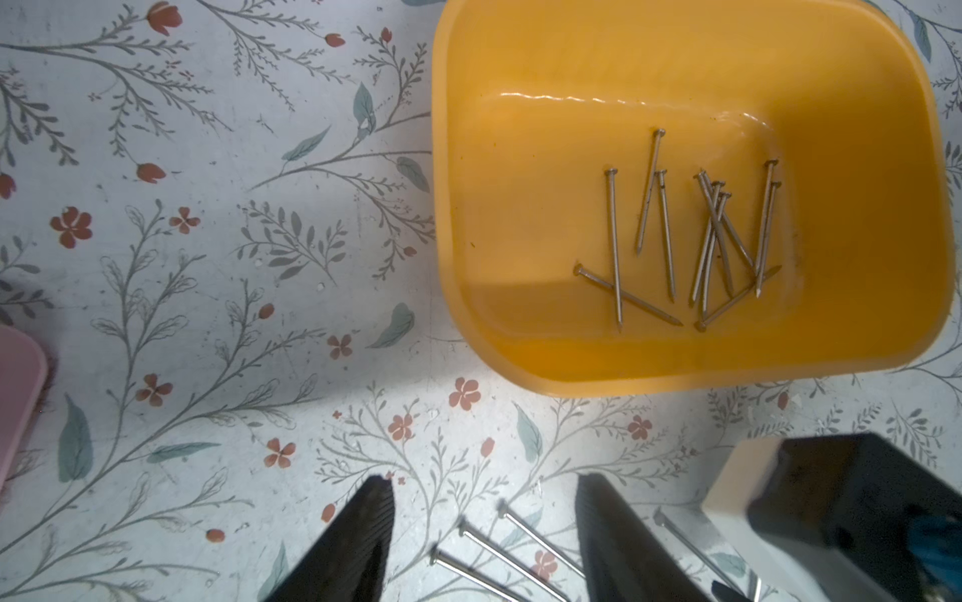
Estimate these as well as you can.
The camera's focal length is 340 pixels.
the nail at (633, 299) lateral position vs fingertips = right: 8.8cm
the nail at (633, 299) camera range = 19.5cm
